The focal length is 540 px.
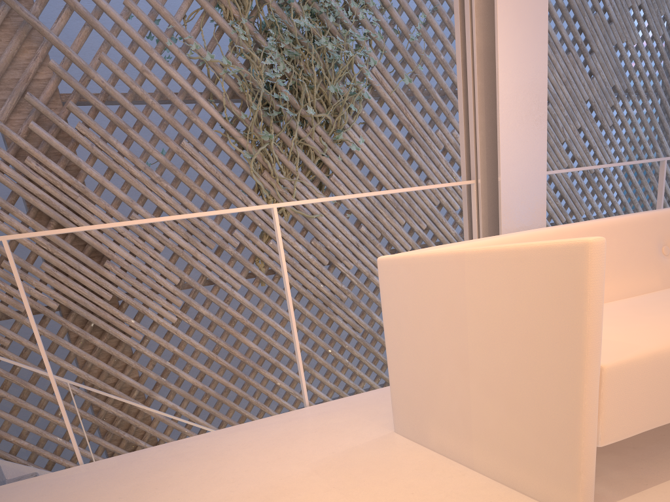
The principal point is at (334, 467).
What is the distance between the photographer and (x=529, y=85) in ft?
4.27

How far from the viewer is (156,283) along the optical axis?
246cm

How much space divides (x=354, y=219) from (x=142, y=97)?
2270mm

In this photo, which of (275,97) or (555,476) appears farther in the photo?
(275,97)

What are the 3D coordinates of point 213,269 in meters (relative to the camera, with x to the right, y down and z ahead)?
(-0.58, -0.95, 2.57)

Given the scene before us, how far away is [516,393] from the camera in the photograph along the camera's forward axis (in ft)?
2.48

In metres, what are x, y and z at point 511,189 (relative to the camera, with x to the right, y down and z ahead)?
(0.45, -0.71, 1.37)

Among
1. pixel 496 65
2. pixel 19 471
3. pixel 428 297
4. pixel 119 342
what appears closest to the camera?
pixel 428 297

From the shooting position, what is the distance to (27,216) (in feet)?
7.08

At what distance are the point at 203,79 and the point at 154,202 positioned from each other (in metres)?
0.57

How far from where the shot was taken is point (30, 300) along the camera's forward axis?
7.33 ft

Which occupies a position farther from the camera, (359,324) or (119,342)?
(359,324)

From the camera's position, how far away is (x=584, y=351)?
63cm

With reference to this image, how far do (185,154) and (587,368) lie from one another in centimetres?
235

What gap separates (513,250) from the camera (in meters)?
0.69

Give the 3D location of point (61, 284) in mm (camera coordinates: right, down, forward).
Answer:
(-1156, -774, 2279)

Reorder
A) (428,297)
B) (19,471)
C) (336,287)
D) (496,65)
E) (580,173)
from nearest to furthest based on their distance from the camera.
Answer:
1. (428,297)
2. (496,65)
3. (19,471)
4. (336,287)
5. (580,173)

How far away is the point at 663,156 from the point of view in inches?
156

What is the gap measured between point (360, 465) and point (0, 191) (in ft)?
11.7

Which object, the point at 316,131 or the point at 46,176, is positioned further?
the point at 316,131

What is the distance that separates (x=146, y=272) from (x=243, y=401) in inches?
76.4

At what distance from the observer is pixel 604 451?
0.90 metres

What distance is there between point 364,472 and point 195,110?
7.43 feet
